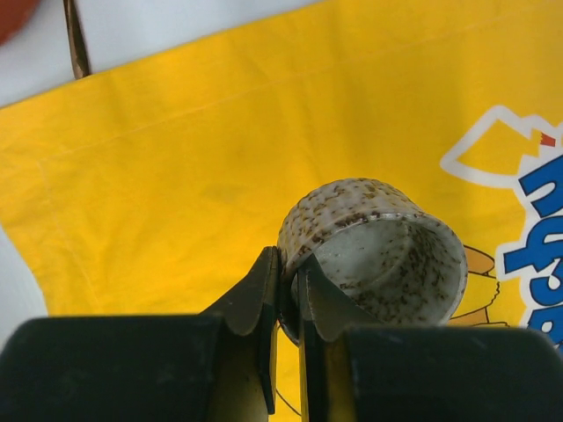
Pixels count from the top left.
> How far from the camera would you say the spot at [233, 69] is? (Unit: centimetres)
around 24.4 cm
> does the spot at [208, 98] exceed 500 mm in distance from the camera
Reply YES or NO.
NO
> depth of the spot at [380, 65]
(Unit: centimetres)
around 24.8 cm
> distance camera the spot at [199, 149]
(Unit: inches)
around 10.1 in
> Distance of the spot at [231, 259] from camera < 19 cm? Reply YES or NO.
NO
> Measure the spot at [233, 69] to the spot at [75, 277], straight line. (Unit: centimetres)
around 20.9 cm
